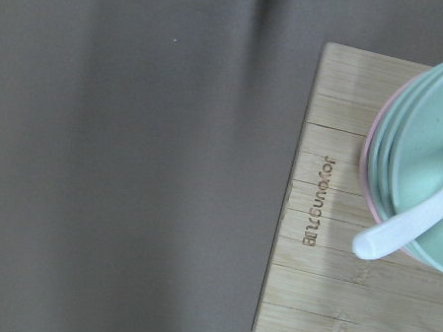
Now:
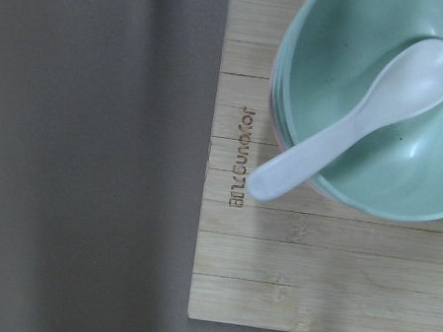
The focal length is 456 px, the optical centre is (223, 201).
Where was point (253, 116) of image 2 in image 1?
[333, 165]
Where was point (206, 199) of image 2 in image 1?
[282, 236]
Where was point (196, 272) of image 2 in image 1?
[266, 301]
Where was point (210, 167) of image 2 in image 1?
[289, 208]
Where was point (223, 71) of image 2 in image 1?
[309, 121]
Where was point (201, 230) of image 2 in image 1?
[274, 263]
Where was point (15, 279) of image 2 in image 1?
[96, 291]
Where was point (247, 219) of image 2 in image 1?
[317, 257]
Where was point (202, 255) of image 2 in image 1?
[273, 286]
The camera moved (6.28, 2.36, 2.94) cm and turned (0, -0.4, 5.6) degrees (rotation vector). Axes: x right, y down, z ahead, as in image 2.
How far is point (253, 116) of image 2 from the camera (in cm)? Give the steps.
Same point in image 1: (333, 165)
Lens distortion: small
Corrected for the turn = (333, 165) rotated by (0, 0.4, -5.6) degrees = (332, 154)
Parallax in x = 332 - 253 = 79 px
Pixels from centre = 332 - 223 = 109 px
Depth = (focal length · move right - pixels from centre · move ahead) / parallax = (456 · 6.28 - 109 · 2.94) / 79 = (2863.68 - 320.46) / 79 = 2543.22 / 79 = 32.2 cm
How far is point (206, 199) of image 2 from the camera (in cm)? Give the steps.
Same point in image 1: (282, 236)
Lens distortion: small
Corrected for the turn = (282, 236) rotated by (0, 0.4, -5.6) degrees = (288, 230)
Parallax in x = 288 - 206 = 82 px
Pixels from centre = 288 - 223 = 65 px
Depth = (focal length · move right - pixels from centre · move ahead) / parallax = (456 · 6.28 - 65 · 2.94) / 82 = (2863.68 - 191.1) / 82 = 2672.58 / 82 = 32.6 cm
